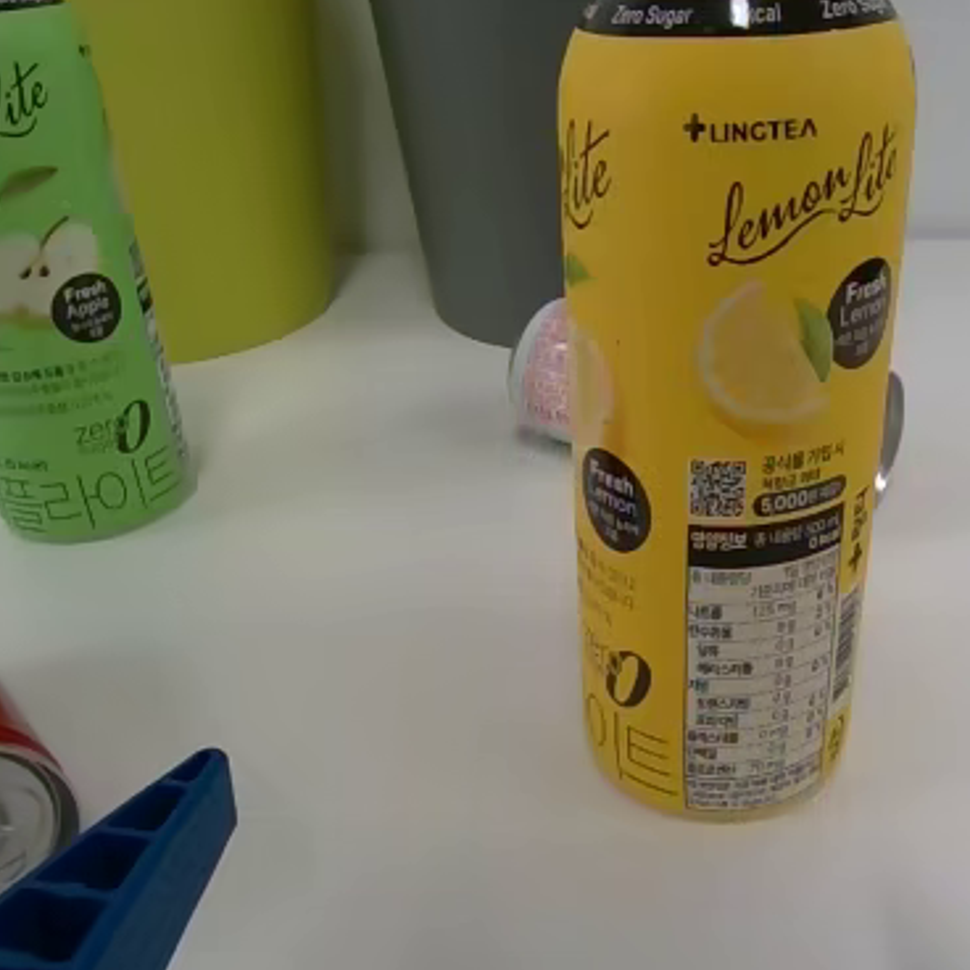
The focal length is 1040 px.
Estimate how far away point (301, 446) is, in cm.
40.3
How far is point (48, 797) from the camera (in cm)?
21.6
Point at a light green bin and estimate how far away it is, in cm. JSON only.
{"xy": [172, 48], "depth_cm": 41.5}
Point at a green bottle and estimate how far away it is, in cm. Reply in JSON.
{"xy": [67, 336], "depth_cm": 31.3}
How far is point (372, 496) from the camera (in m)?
0.367
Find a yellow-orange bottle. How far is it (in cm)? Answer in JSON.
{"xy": [739, 386], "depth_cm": 17.7}
